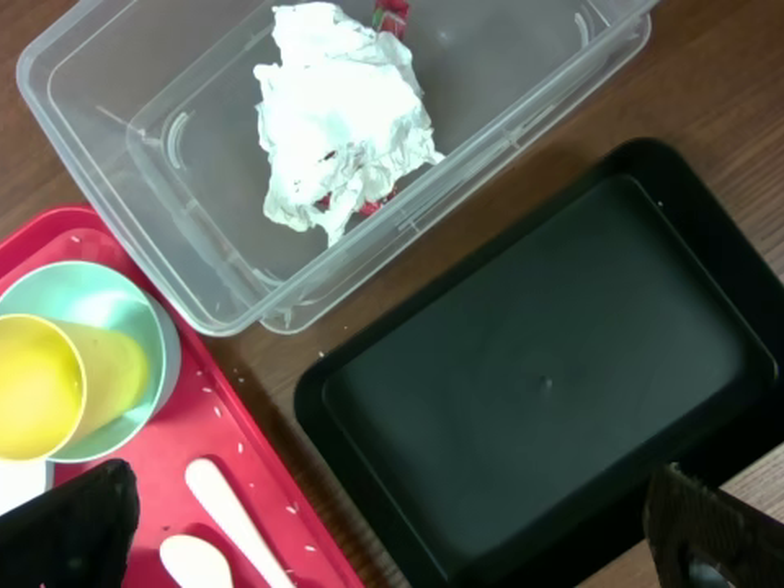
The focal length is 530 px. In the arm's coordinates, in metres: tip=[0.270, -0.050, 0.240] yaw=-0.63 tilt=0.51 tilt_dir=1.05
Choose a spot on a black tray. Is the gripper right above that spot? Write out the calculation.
Black tray: pixel (559, 392)
Where the gripper would land: (414, 376)
Gap right in the image ≈ 0.092 m
Gap up in the image ≈ -0.009 m
Image right, in the arm's axes = (cos(yaw), sin(yaw)) = (cos(-0.63), sin(-0.63)) = (0.808, -0.589)
Image up, in the arm's axes = (-sin(yaw), cos(yaw)) = (0.589, 0.808)
Move = gap right · image right + gap up · image up = 0.092 · (0.808, -0.589) + (-0.009) · (0.589, 0.808) = (0.069, -0.061) m
Target = tip + move = (0.270, -0.050) + (0.069, -0.061) = (0.339, -0.111) m
Distance to move = √(0.069² + (-0.061)²) = 0.092 m
Lined up (within 0.02 m)? 0.092 ≥ 0.02, so no
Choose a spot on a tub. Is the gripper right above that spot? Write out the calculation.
Tub: pixel (134, 131)
Where the gripper would land: (414, 376)
Gap right in the image ≈ -0.190 m
Gap up in the image ≈ 0.162 m
Image right, in the arm's axes = (cos(yaw), sin(yaw)) = (cos(-0.63), sin(-0.63)) = (0.808, -0.589)
Image up, in the arm's axes = (-sin(yaw), cos(yaw)) = (0.589, 0.808)
Move = gap right · image right + gap up · image up = -0.190 · (0.808, -0.589) + 0.162 · (0.589, 0.808) = (-0.058, 0.243) m
Target = tip + move = (0.270, -0.050) + (-0.058, 0.243) = (0.212, 0.193) m
Distance to move = √((-0.058)² + 0.243²) = 0.250 m
Lined up (within 0.02 m)? 0.250 ≥ 0.02, so no
